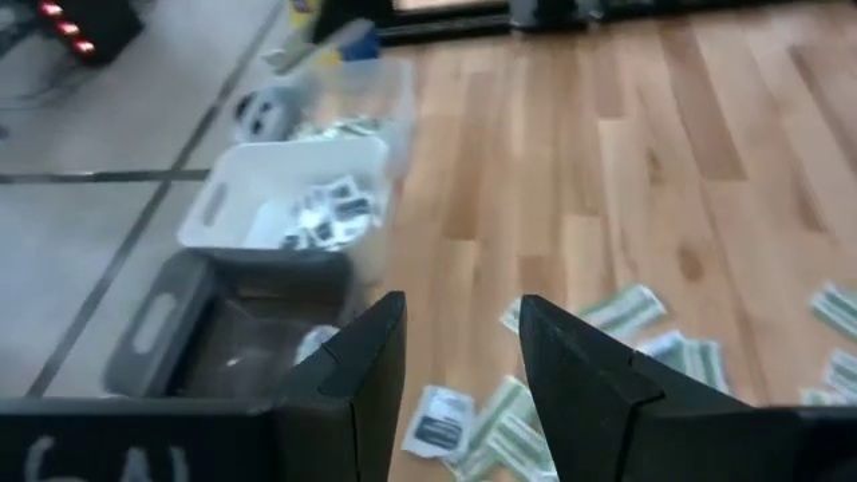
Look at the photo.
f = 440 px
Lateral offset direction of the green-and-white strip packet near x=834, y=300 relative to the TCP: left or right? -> I'd say right.
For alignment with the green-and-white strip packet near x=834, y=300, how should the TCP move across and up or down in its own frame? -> Go 0.313 m to the right and 0.105 m down.
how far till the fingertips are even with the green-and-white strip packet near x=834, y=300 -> I'd say 0.213 m.
